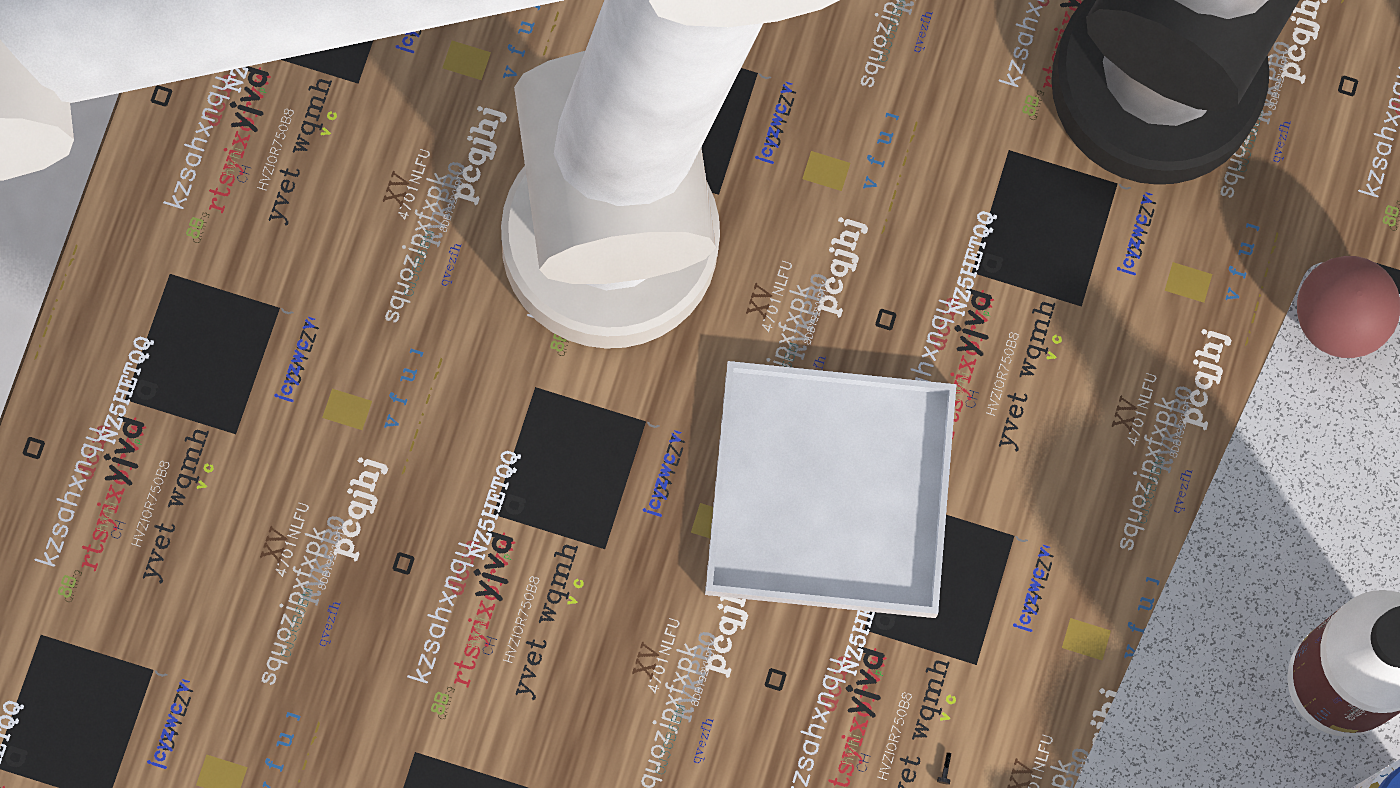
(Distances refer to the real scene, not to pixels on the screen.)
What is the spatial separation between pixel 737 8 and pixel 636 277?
1.352 feet

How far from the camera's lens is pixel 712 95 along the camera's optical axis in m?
1.701

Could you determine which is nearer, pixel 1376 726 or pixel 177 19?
pixel 177 19

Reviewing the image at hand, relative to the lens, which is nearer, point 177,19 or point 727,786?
point 177,19

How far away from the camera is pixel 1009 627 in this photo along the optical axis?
2.003 m

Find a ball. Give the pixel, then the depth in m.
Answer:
(1348, 306), 1.996 m

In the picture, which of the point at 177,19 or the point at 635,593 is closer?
the point at 177,19

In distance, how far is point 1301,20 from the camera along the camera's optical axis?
209.3 cm

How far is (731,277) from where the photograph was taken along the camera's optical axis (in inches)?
80.45

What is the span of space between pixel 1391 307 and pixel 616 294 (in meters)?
0.425

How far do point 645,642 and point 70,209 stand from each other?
3.025 feet

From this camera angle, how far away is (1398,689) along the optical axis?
1.888 meters

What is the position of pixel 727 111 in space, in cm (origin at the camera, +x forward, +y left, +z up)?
(206.6, -1.6, 16.0)

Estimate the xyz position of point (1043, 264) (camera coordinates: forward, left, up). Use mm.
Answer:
(2053, -193, 73)

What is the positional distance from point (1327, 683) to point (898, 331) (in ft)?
1.025

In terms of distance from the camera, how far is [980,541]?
2014mm

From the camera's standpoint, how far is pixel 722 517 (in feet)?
6.588

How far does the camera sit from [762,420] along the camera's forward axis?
6.633 feet
